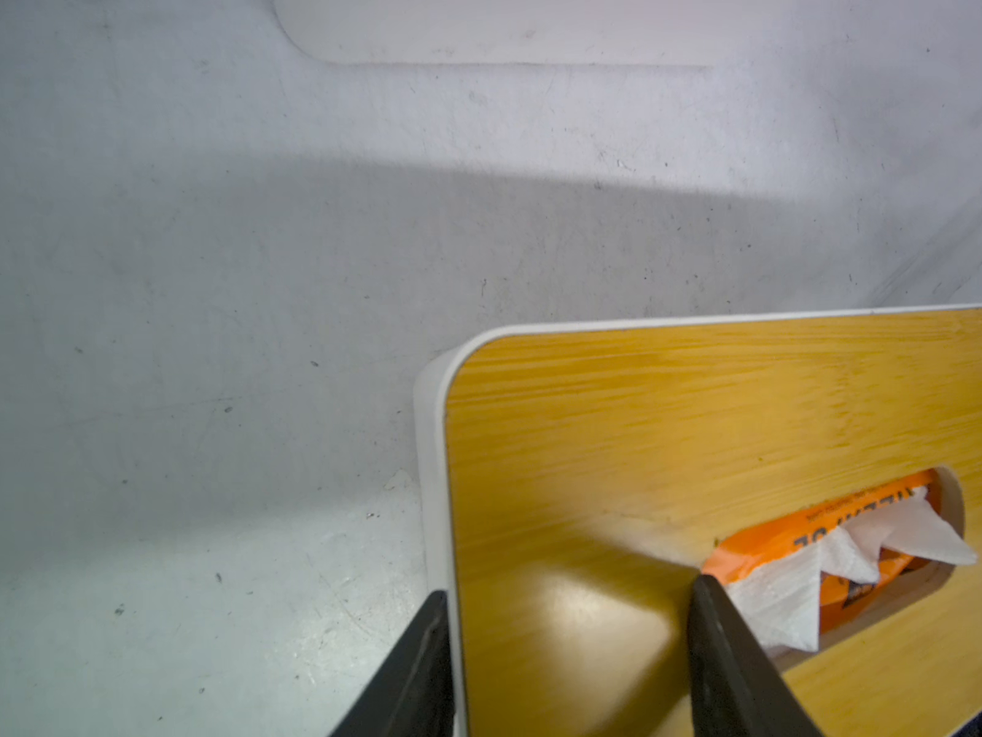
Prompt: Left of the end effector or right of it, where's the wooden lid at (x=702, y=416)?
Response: right

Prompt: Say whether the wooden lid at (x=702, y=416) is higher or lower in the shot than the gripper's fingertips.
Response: higher

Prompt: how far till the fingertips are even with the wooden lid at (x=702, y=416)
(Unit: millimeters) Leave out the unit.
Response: 13

